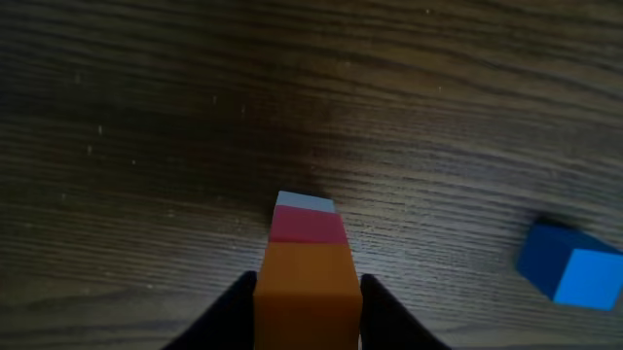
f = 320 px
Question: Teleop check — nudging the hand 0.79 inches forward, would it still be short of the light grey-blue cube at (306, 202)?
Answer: yes

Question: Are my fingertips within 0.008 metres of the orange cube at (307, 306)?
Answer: no

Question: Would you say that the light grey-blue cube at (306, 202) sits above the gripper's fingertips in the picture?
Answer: yes

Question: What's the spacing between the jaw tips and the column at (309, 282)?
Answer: approximately 0.016 metres

